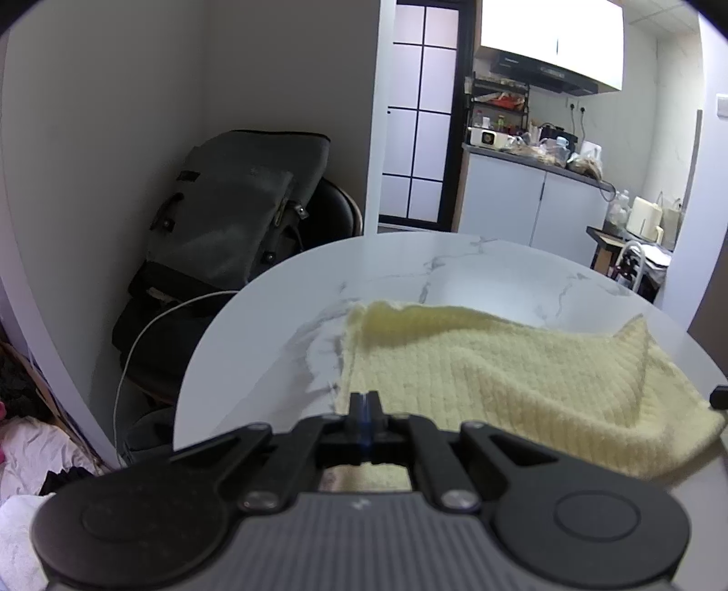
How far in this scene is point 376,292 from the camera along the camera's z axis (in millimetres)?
305

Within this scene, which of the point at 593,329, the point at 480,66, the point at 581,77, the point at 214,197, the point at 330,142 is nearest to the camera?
the point at 593,329

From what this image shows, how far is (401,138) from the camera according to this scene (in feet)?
7.179

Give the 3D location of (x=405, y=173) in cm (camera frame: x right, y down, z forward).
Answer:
(33.2, -109.9, 232.5)

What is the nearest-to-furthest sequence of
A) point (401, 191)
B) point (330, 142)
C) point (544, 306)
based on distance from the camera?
point (544, 306) → point (330, 142) → point (401, 191)

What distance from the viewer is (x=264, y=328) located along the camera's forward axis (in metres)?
0.249

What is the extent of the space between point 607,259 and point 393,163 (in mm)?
1640

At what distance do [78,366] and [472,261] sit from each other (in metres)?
0.756

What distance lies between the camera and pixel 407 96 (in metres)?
2.001

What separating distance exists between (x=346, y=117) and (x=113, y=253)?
61.6 cm

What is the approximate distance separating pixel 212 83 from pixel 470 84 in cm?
185.9

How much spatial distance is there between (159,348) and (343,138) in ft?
2.035

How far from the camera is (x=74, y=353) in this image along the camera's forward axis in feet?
1.636

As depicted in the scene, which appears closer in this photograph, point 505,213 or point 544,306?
point 544,306

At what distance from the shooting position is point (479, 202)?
182.2cm

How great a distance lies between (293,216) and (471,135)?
64.38 inches

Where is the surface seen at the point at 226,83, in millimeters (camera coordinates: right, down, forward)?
(-358, -634, 678)

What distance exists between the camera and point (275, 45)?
0.608 metres

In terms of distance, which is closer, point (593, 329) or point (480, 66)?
point (593, 329)

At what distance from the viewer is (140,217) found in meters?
0.621

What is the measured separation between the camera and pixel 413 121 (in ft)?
6.890

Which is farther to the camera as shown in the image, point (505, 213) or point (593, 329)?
point (505, 213)

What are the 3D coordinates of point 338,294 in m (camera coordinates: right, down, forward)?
(-0.020, -0.023, 0.299)
